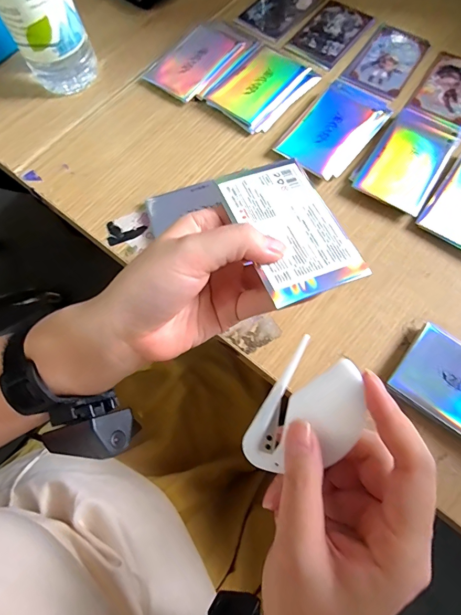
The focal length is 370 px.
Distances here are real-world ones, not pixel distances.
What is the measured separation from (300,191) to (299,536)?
0.604ft

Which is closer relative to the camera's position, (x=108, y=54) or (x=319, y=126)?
(x=319, y=126)

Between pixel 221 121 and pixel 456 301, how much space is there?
0.27 meters

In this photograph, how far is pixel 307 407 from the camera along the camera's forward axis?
0.578 ft

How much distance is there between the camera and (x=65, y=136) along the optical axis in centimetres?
36.8

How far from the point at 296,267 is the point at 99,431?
0.17 m

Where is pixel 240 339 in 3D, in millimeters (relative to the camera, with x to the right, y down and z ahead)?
(8, 25, 283)

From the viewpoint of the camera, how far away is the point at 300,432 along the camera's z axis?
0.17 m

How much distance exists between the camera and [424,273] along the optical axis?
0.964 feet

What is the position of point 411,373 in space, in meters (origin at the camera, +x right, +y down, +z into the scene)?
(0.130, 0.048, 0.256)

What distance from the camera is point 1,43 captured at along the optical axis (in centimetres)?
41.1

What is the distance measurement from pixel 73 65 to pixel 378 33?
0.31 m

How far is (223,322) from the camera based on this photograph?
0.22 m

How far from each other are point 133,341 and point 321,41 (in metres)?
0.39

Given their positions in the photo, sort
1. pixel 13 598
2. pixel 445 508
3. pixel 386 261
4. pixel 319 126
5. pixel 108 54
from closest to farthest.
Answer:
pixel 13 598 < pixel 445 508 < pixel 386 261 < pixel 319 126 < pixel 108 54

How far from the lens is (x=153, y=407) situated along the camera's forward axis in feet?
1.42

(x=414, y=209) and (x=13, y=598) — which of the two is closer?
(x=13, y=598)

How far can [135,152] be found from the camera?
355 millimetres

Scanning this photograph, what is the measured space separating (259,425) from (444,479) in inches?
5.90

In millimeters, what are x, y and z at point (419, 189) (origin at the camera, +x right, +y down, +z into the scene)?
(164, -102, 315)

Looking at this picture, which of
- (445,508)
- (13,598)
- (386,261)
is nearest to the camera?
(13,598)

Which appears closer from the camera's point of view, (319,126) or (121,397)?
(319,126)

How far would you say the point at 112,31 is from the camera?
0.43 m
